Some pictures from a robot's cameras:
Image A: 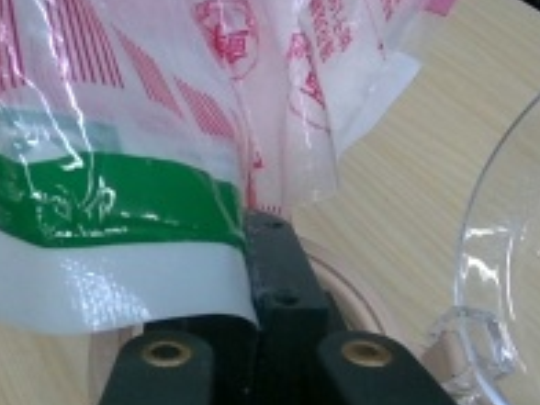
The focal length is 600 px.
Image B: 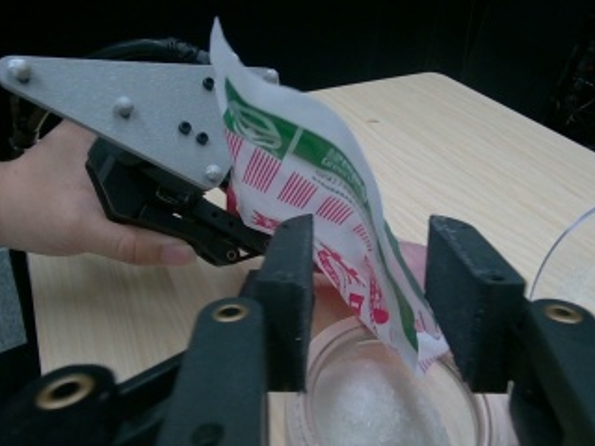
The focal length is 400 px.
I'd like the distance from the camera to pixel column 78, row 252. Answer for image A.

about 8.5 centimeters

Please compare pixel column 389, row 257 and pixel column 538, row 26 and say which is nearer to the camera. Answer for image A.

pixel column 389, row 257

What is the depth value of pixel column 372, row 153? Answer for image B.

about 44.5 centimeters

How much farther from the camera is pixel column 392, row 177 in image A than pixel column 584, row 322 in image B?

28.7 centimeters

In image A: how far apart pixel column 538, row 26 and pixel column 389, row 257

about 32.3 centimeters

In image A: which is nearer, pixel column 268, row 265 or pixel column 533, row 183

pixel column 268, row 265

